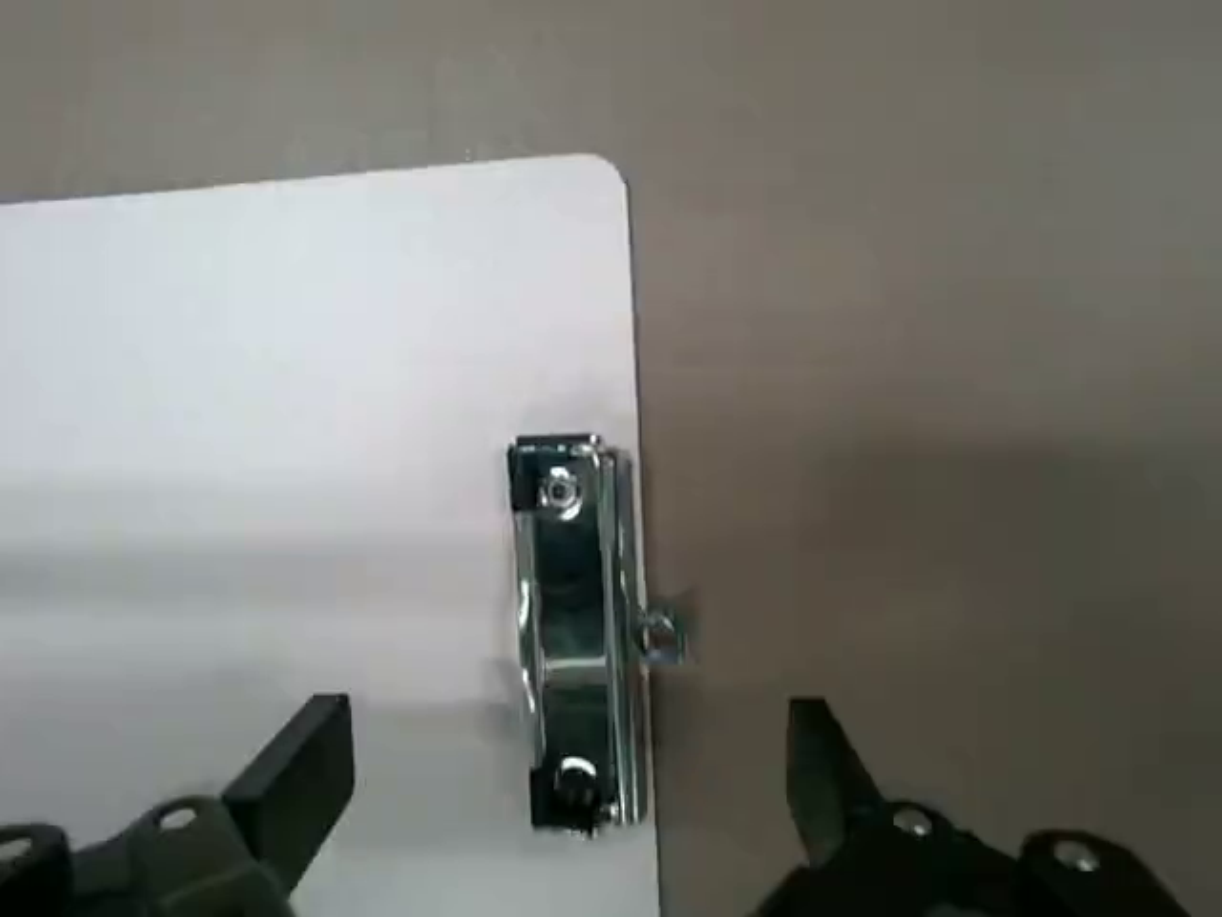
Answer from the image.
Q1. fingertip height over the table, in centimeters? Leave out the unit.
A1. 2.6

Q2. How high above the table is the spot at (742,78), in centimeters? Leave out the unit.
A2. 0.0

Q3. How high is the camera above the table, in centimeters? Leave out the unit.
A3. 17.2

